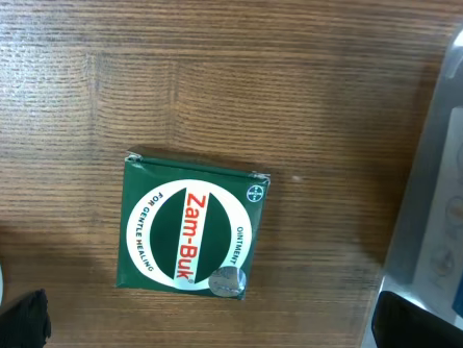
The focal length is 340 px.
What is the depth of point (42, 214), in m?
0.172
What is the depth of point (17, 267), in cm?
18.0
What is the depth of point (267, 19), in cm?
15.2
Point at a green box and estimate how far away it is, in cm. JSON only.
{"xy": [193, 203], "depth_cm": 14.5}
